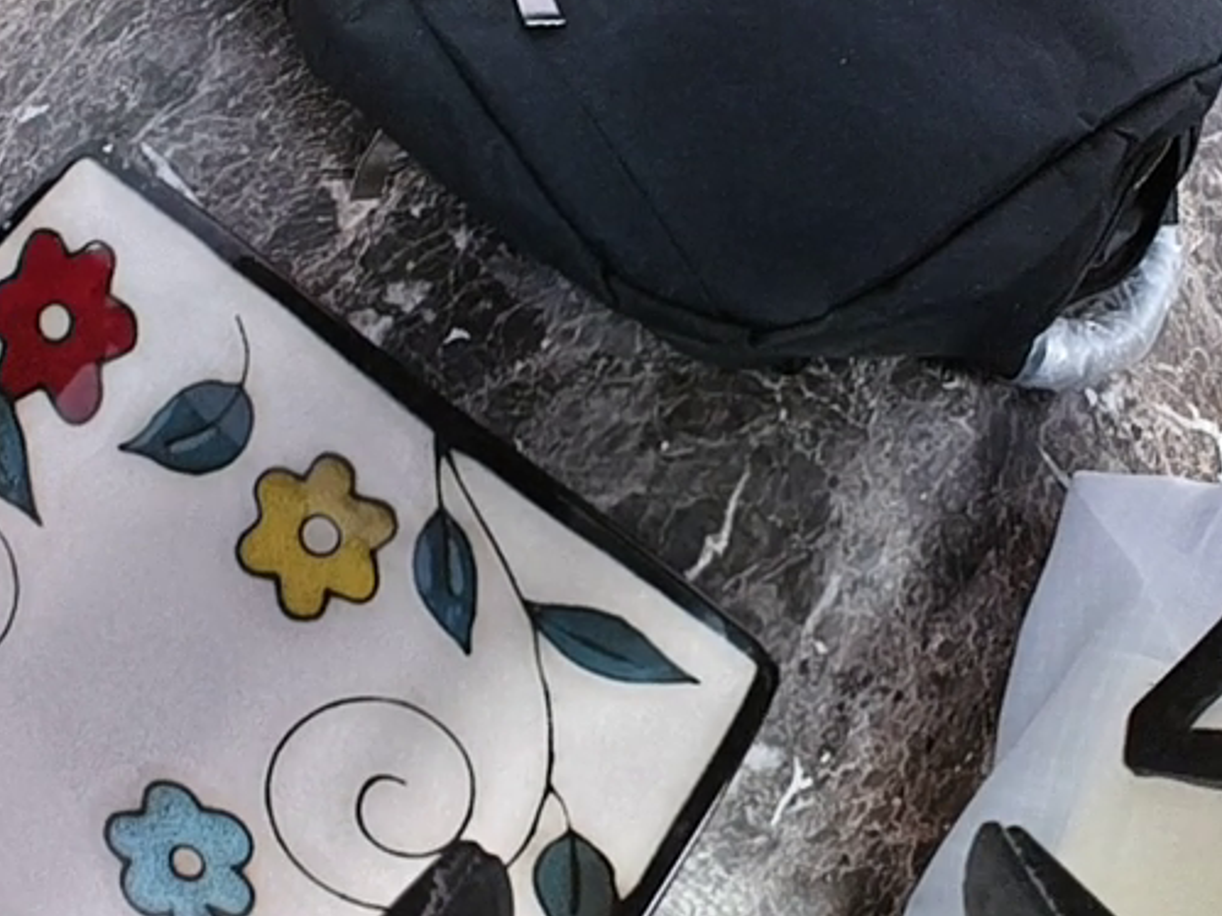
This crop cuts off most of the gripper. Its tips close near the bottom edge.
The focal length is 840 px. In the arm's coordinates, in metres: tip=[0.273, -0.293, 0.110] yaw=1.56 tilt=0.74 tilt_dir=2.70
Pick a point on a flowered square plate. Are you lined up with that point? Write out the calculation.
Flowered square plate: at (253, 652)
Spot straight below the gripper: (599, 775)
Error right in the image ~ -0.075 m
Error up in the image ~ 0.024 m
Image right, in the arm's axes = (cos(yaw), sin(yaw)) = (cos(1.56), sin(1.56)) = (0.011, 1.000)
Image up, in the arm's axes = (-sin(yaw), cos(yaw)) = (-1.000, 0.011)
Move = error right * image right + error up * image up = -0.075 * (0.011, 1.000) + 0.024 * (-1.000, 0.011) = (-0.025, -0.075) m
New position = tip + move = (0.273, -0.293) + (-0.025, -0.075) = (0.248, -0.368) m
Distance to move = sqrt((-0.025)**2 + (-0.075)**2) = 0.079 m
Lined up (within 0.02 m)? 0.079 >= 0.02, so no
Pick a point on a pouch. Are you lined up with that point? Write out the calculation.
Pouch: at (1184, 824)
Spot straight below the gripper: (599, 775)
Error right in the image ~ 0.115 m
Error up in the image ~ -0.017 m
Image right, in the arm's axes = (cos(yaw), sin(yaw)) = (cos(1.56), sin(1.56)) = (0.011, 1.000)
Image up, in the arm's axes = (-sin(yaw), cos(yaw)) = (-1.000, 0.011)
Move = error right * image right + error up * image up = 0.115 * (0.011, 1.000) + (-0.017) * (-1.000, 0.011) = (0.018, 0.115) m
New position = tip + move = (0.273, -0.293) + (0.018, 0.115) = (0.291, -0.178) m
Distance to move = sqrt(0.018**2 + 0.115**2) = 0.116 m
Lined up (within 0.02 m)? 0.116 >= 0.02, so no
